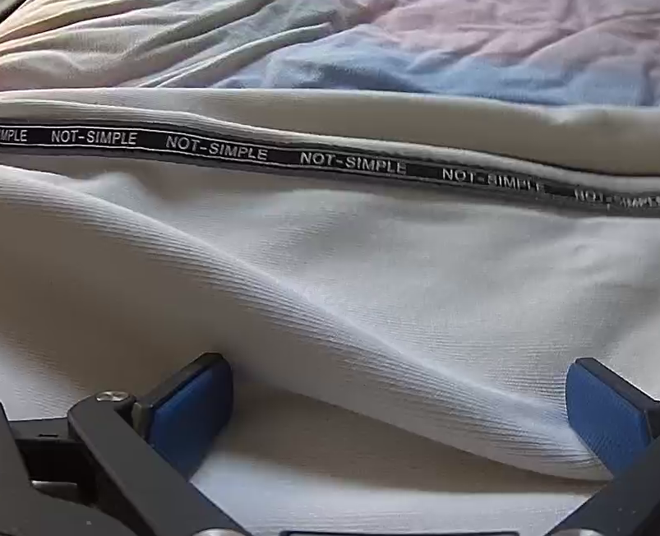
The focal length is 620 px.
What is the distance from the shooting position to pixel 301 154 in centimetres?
23.2

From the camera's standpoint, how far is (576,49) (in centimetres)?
37.6

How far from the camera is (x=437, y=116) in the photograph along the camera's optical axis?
0.803 ft

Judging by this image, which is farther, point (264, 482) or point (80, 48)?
point (80, 48)

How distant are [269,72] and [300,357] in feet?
0.734

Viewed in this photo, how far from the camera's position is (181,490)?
0.078 meters

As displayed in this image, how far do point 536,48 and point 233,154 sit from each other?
0.817 feet

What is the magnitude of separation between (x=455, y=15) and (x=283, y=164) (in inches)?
10.24

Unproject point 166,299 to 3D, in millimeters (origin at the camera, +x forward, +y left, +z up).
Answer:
(154, 42, -8)

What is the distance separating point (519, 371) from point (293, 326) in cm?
6.4

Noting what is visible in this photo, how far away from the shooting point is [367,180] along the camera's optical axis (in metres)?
0.230

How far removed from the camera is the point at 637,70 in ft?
1.175

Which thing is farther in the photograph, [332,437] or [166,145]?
[166,145]

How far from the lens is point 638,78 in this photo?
1.151 feet

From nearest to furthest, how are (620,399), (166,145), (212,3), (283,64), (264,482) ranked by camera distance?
(620,399) < (264,482) < (166,145) < (283,64) < (212,3)

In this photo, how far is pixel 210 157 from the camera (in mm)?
234

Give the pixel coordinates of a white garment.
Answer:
(315, 273)

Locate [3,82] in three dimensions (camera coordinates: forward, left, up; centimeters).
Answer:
(32.9, 20.5, 10.8)
